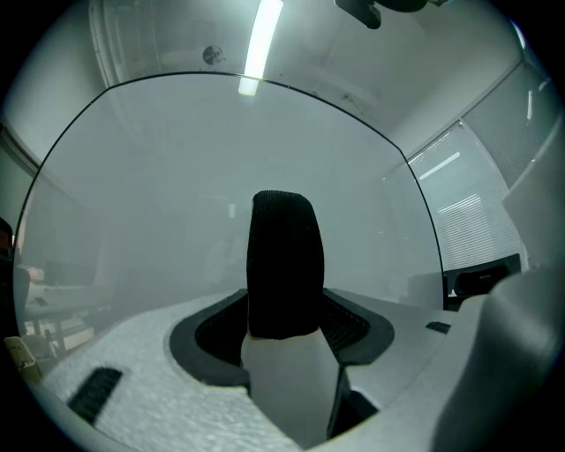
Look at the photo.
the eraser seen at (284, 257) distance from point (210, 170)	111 millimetres
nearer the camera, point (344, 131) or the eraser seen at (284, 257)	The eraser seen at (284, 257)
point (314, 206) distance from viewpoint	147 millimetres
